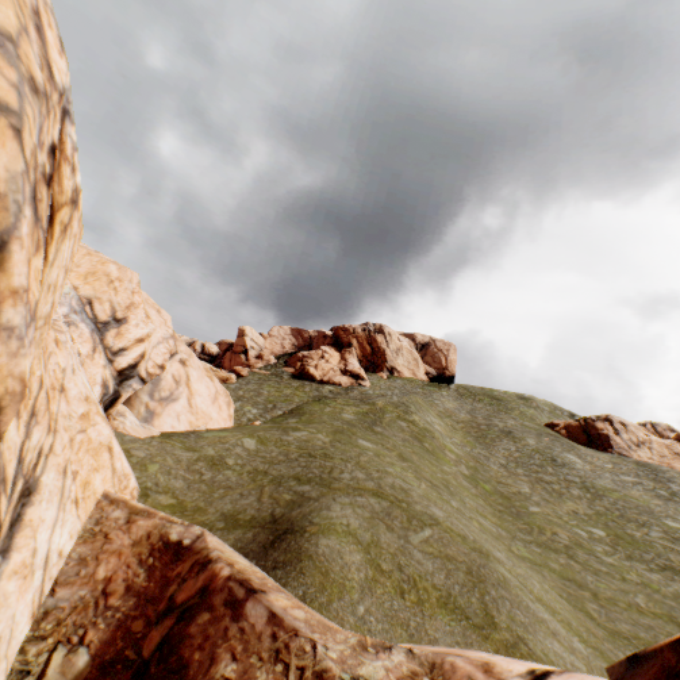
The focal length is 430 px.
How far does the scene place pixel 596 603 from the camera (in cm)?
1569

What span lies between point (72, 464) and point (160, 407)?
1287cm

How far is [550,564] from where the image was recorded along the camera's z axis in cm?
1846

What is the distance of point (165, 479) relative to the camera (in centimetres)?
1606

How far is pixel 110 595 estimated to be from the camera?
30.7 feet

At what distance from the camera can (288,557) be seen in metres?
11.1

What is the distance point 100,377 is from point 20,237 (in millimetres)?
13959

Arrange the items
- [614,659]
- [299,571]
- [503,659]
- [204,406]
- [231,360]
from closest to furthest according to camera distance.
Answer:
[503,659], [299,571], [614,659], [204,406], [231,360]

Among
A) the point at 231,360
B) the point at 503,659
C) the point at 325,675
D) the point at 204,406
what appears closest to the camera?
the point at 325,675

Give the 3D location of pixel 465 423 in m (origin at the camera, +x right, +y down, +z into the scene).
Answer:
(15.40, 10.13, 52.26)

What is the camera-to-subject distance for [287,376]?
70275 mm

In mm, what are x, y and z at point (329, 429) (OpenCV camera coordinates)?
(-568, 5222, 25733)

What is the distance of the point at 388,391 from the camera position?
2597 inches

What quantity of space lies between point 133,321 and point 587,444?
55312mm

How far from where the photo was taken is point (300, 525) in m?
12.9

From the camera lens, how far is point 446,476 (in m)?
26.1

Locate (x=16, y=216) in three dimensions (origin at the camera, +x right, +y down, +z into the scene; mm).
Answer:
(-3231, -1242, 4463)

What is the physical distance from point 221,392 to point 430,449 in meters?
15.2

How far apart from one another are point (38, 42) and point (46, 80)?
46cm

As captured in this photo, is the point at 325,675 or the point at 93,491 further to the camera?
the point at 93,491

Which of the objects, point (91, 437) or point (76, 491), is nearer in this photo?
point (76, 491)

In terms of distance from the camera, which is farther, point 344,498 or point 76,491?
point 344,498

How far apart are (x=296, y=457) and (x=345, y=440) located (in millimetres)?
4771
